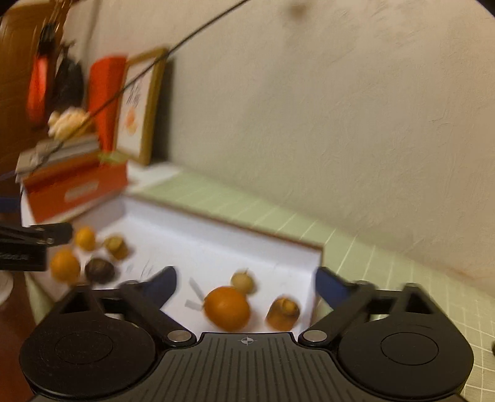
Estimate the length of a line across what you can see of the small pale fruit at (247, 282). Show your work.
True size ~ 2.9 cm
Opposite edges: (233, 274), (256, 288)
Size in the image = sqrt((256 - 233)**2 + (288 - 274)**2) = 27 px
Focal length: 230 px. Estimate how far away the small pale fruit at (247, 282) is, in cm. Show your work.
Distance from the camera = focal length * true size / size in the image = 230 * 2.9 / 27 = 24.7 cm
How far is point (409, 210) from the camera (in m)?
0.32
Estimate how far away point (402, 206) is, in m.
0.33
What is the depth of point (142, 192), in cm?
44.4
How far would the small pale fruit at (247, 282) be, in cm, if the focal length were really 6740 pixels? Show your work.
Distance from the camera = focal length * true size / size in the image = 6740 * 2.9 / 27 = 723.9 cm
